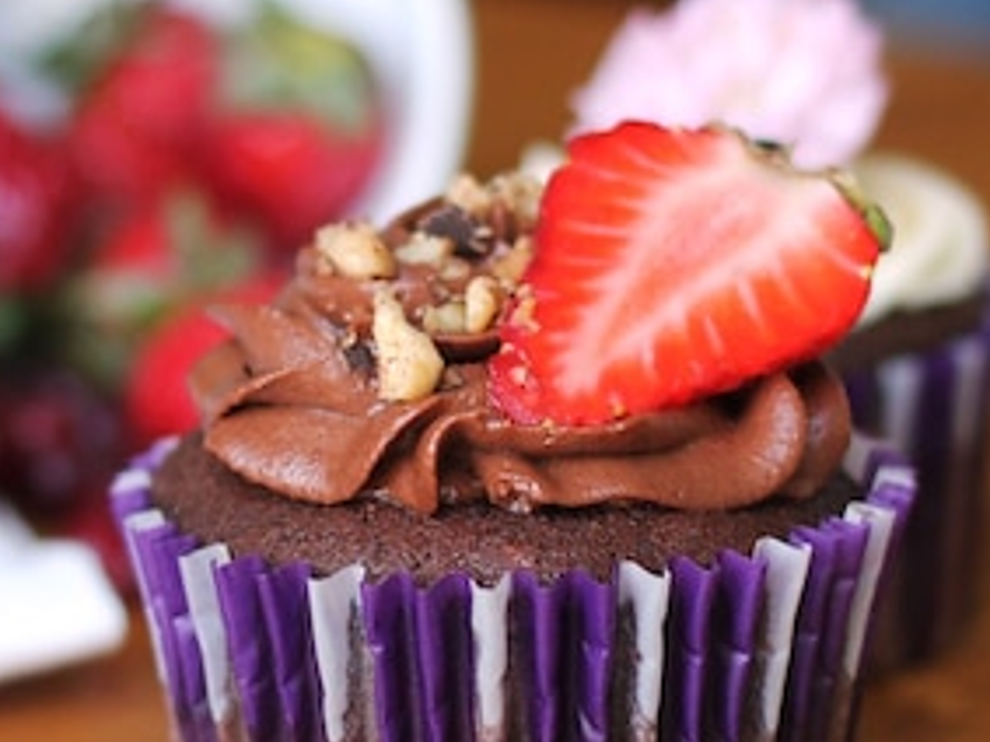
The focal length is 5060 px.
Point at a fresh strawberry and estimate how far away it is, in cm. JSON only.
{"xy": [676, 274], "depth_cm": 44.8}
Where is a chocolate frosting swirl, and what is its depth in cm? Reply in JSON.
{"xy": [467, 446], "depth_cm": 45.6}
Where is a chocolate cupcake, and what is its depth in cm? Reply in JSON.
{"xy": [522, 589], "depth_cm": 44.7}
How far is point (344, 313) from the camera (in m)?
0.471
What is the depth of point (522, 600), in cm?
44.8
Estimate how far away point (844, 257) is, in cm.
44.6
